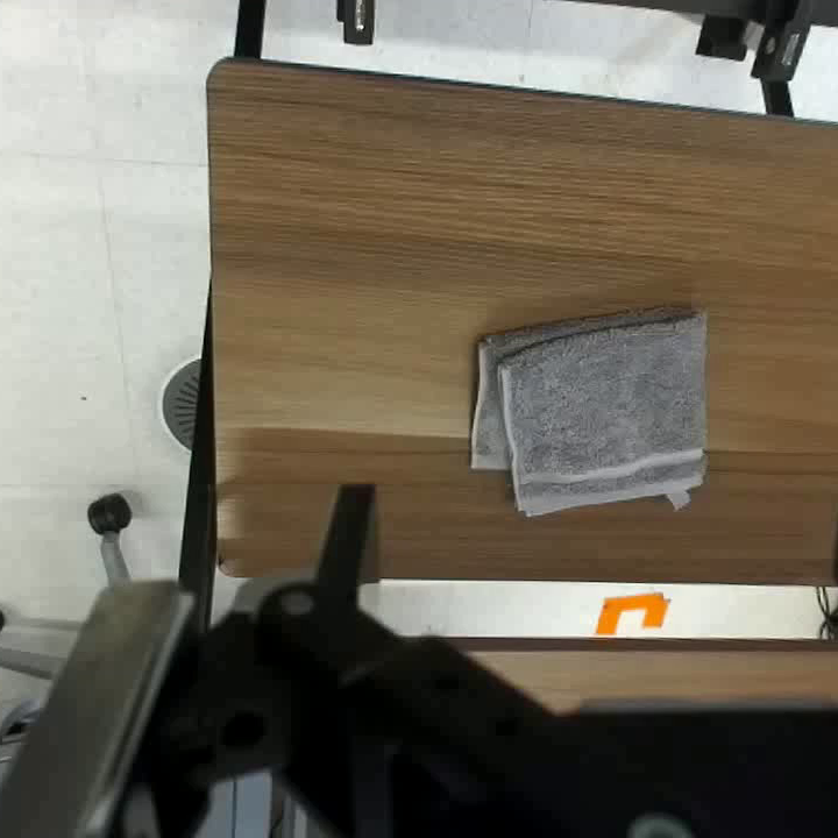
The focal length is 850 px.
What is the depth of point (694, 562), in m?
0.849
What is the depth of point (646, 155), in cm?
60.2
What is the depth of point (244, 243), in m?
0.617
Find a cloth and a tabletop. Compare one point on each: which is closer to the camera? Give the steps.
Cloth: at (606, 402), depth ≈ 71.3 cm
Tabletop: at (444, 198), depth ≈ 60.9 cm
Comparison: 60.9 < 71.3
Answer: tabletop
